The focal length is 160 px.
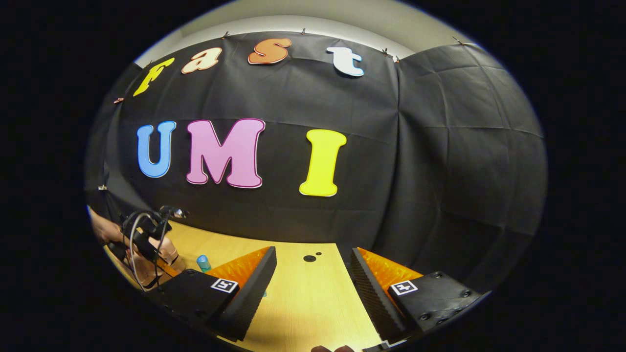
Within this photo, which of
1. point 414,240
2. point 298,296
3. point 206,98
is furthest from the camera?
point 414,240

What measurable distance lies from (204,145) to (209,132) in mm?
63

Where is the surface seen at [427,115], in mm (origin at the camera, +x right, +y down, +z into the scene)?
(517, -337, 520)

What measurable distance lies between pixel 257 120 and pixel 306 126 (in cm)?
20.1

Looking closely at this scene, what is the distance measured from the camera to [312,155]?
0.62 m

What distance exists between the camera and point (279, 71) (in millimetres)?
523

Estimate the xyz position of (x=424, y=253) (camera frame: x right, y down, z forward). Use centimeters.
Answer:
(51.0, 38.7, 51.1)

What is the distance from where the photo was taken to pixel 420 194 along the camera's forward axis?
22.83 inches

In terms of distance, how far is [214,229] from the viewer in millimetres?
629

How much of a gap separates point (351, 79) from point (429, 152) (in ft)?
1.69

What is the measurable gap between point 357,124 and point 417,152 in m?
0.32

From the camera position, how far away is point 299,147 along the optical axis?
1.988 ft

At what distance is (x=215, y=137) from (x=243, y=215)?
0.40 metres

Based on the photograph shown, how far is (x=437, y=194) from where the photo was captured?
0.50 meters

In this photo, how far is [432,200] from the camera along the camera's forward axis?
525mm

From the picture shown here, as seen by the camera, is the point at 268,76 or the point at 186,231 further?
the point at 186,231

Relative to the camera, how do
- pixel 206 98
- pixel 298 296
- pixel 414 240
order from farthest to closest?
pixel 414 240 → pixel 206 98 → pixel 298 296

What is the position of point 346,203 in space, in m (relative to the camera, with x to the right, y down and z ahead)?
(0.147, 0.119, 0.693)

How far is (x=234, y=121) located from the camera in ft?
1.75

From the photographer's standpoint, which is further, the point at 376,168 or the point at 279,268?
the point at 376,168

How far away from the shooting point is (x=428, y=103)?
0.50 metres

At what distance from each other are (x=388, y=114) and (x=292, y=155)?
1.710ft

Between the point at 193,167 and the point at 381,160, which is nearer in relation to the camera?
the point at 193,167
